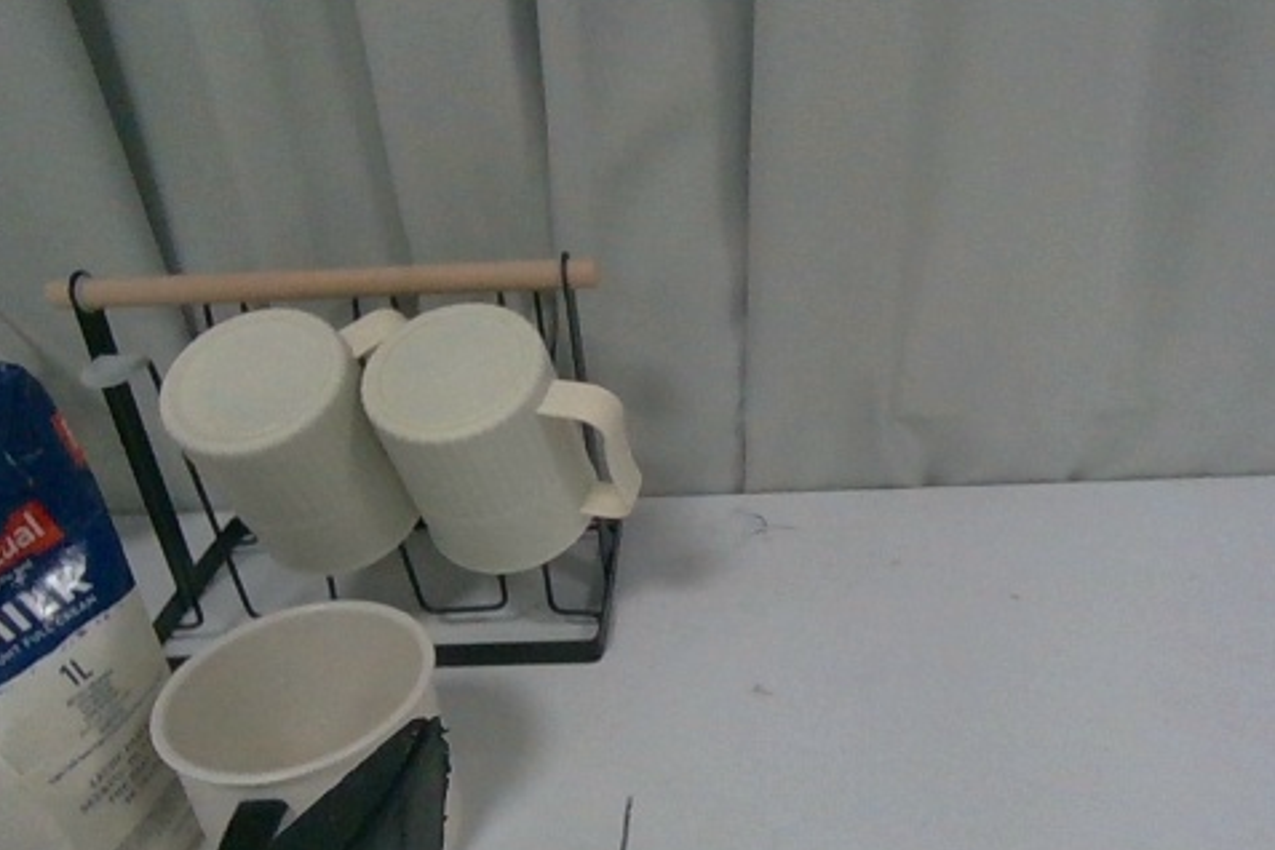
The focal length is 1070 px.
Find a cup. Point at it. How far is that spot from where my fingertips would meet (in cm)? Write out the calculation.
Where the fingertips would meet: pixel (835, 725), depth: about 10.0 cm
Cup: pixel (300, 698), depth: about 42.2 cm
Ahead = object depth - fingertip depth = 42.2 - 10.0 = 32.2 cm
Right of the fingertips: about -18.8 cm
Down from the fingertips: about 6.2 cm
Total distance = sqrt(ahead^2 + right^2 + down^2) = sqrt(32.2^2 + (-18.8)^2 + 6.2^2) = 37.8 cm
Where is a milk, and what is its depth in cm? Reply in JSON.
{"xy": [17, 664], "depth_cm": 33.2}
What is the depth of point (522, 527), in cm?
45.4
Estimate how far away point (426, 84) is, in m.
0.475
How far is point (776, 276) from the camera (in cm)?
54.1
